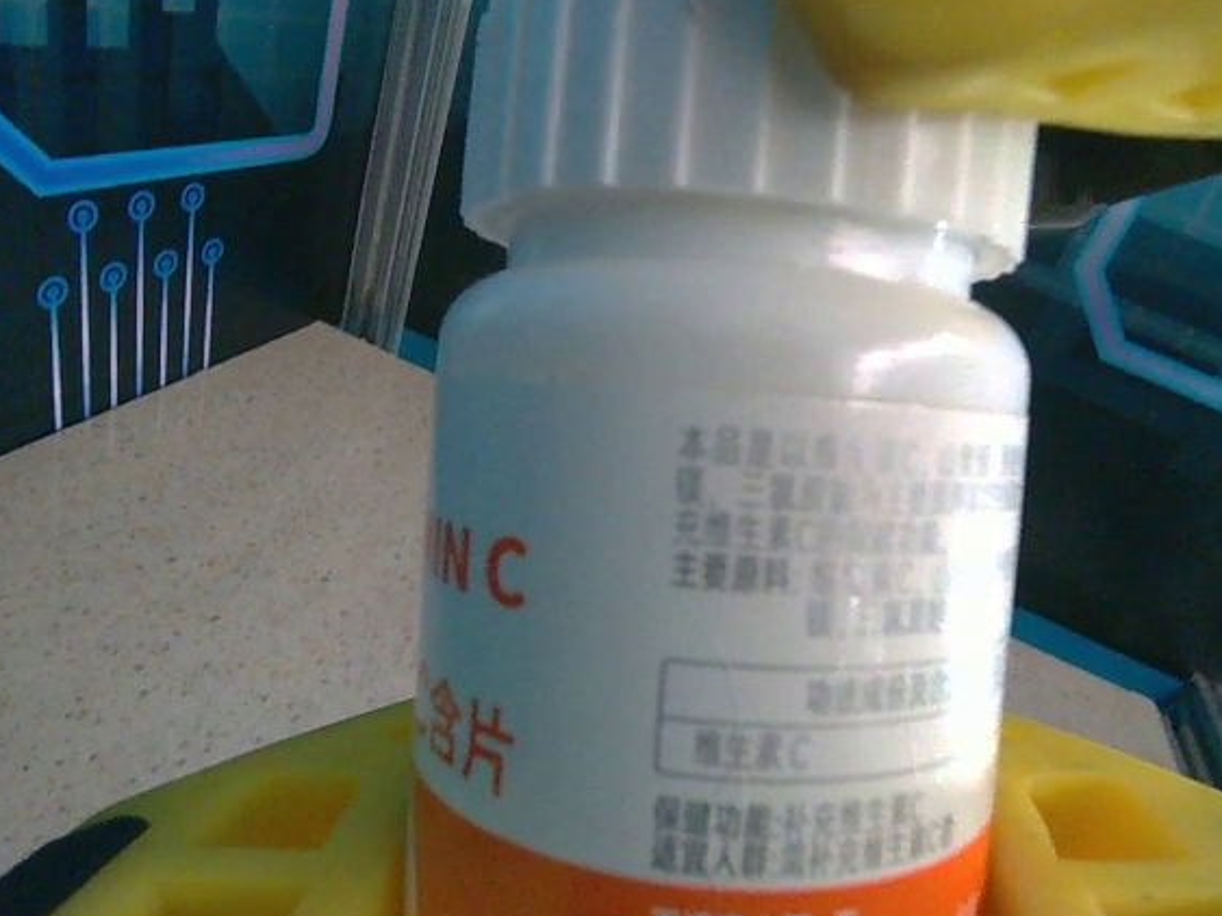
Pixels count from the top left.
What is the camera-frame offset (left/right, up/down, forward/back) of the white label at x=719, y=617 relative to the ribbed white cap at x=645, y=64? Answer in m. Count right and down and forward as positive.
(+0.005, +0.034, -0.001)
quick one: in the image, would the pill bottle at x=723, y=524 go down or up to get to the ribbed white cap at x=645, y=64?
up
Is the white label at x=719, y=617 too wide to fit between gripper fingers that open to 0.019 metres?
Yes.
